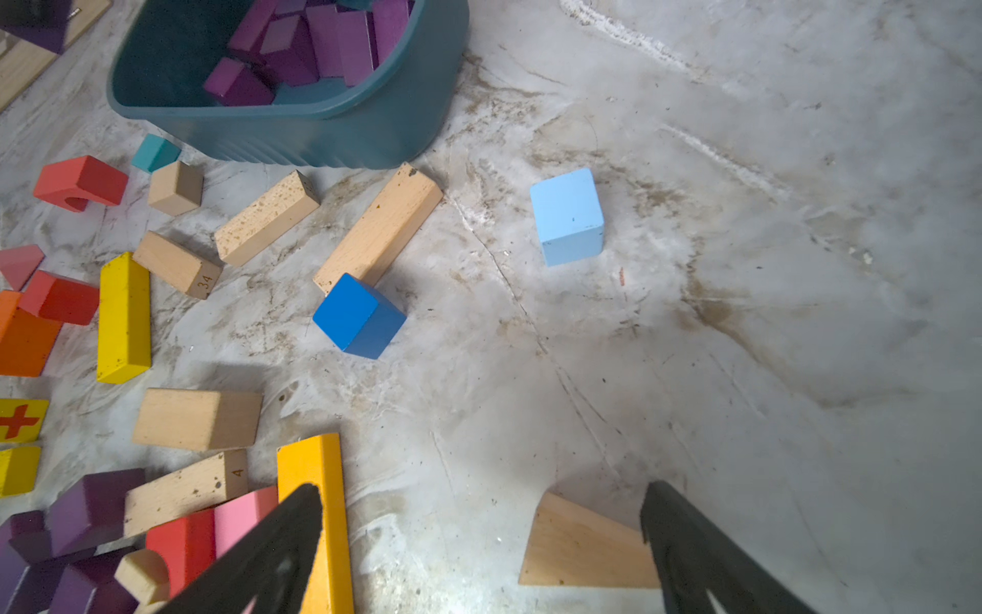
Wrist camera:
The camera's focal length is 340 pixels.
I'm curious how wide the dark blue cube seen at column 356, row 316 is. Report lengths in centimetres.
4.0 cm
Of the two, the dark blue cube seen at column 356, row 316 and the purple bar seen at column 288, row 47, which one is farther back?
the purple bar
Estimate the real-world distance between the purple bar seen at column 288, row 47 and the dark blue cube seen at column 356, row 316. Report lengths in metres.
0.207 m
